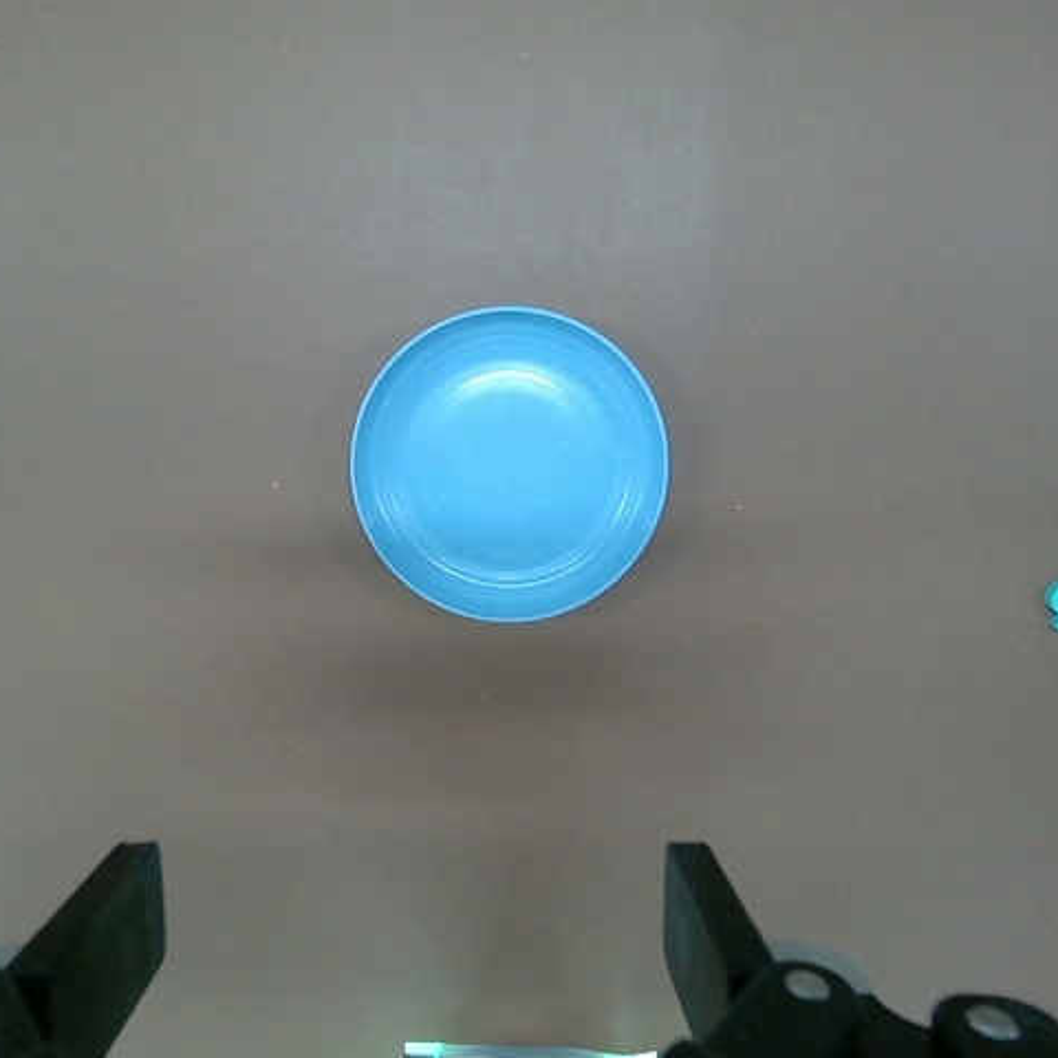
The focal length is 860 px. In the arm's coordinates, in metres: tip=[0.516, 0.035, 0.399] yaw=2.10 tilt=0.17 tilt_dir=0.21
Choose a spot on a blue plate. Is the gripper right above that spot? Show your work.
Blue plate: at (510, 450)
Where the gripper would land: (486, 479)
Error right in the image ≈ 0.016 m
Error up in the image ≈ 0.019 m
Image right, in the arm's axes = (cos(yaw), sin(yaw)) = (cos(2.10), sin(2.10)) = (-0.505, 0.863)
Image up, in the arm's axes = (-sin(yaw), cos(yaw)) = (-0.863, -0.505)
Move = error right · image right + error up · image up = 0.016 · (-0.505, 0.863) + 0.019 · (-0.863, -0.505) = (-0.024, 0.004) m
Goal = tip + move = (0.516, 0.035) + (-0.024, 0.004) = (0.492, 0.039) m
Length of the move = √((-0.024)² + 0.004²) = 0.024 m
Lined up (within 0.02 m)? 0.024 ≥ 0.02, so no
